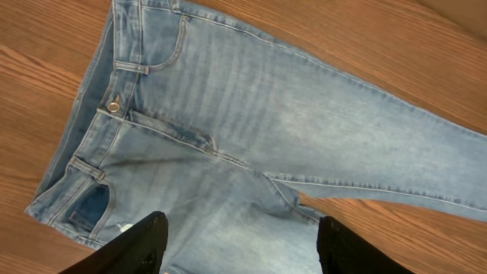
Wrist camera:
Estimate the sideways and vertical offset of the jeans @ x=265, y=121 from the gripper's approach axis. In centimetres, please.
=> Right 3.6 cm, then down 8.7 cm
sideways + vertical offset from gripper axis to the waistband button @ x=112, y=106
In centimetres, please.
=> Left 20.6 cm, then down 5.3 cm
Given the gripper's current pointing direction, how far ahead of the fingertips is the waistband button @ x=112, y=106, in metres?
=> 0.296 m
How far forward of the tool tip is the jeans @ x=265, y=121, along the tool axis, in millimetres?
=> 319 mm
